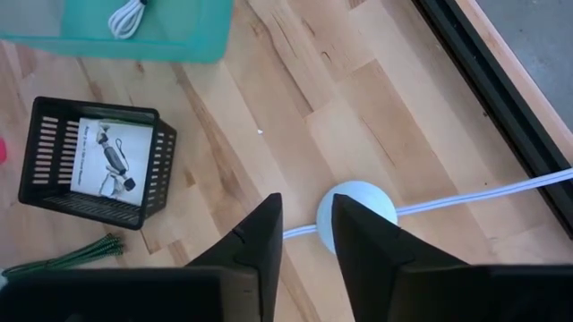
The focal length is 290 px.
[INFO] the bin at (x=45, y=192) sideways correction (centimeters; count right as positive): -27.0
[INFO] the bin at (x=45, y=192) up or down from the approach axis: down
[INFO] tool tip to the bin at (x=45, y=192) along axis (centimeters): 18.4
